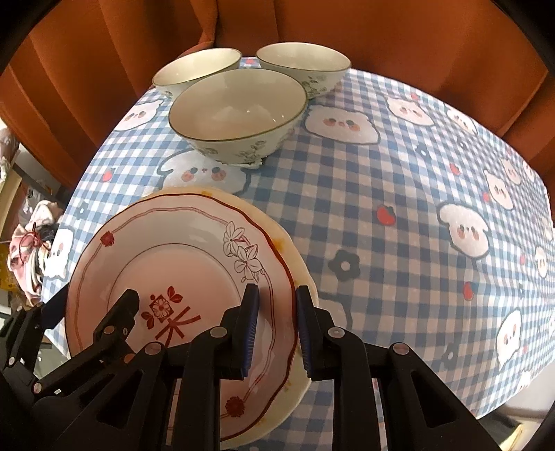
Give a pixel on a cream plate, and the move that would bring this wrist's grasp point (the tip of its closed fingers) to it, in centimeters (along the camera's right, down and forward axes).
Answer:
(295, 257), offset (1.1, -2.5, 0.5)

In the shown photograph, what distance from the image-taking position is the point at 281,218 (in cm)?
19.4

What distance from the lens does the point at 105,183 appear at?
0.707 ft

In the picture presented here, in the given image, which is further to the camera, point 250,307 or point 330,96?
point 330,96

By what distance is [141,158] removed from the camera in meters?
0.227

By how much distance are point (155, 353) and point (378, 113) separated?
1.198 ft

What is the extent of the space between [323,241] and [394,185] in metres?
0.113

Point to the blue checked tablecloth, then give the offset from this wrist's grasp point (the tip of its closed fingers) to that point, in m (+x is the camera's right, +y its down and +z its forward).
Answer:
[399, 208], offset (0.130, -0.068, 0.070)

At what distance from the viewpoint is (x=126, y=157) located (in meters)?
0.229

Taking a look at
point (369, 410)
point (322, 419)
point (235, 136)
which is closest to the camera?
point (369, 410)

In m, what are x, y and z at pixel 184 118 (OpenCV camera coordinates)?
(-0.087, -0.112, 0.165)

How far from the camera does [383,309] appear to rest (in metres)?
0.164

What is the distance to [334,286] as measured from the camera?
173 mm

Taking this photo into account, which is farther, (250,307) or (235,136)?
(235,136)

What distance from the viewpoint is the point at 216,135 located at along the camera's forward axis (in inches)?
7.57

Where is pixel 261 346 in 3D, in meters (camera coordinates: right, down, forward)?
(-0.008, 0.063, 0.114)

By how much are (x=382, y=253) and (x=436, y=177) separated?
0.502 ft

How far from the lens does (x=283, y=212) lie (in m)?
0.196

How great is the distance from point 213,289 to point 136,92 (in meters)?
0.518
